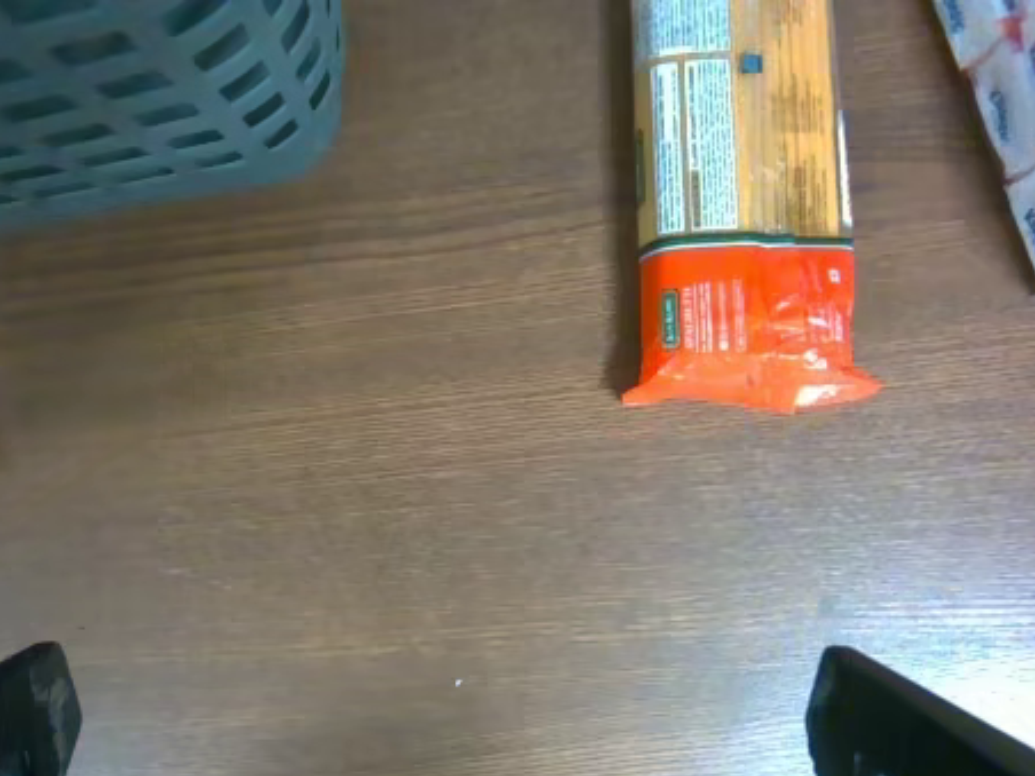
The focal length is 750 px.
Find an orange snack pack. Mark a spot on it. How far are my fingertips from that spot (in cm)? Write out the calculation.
Where the fingertips would meet: at (442, 683), depth ≈ 9.5 cm
Orange snack pack: at (738, 117), depth ≈ 30.8 cm
Forward = object depth − fingertip depth = 30.8 − 9.5 = 21.3 cm
Right of the fingertips ≈ 12.3 cm
Down from the fingertips ≈ -15.7 cm
Distance = √(forward² + right² + down²) = √(21.3² + 12.3² + (-15.7)²) = 29.2 cm
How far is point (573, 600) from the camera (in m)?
0.325
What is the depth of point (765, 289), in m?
0.295
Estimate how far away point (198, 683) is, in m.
0.342
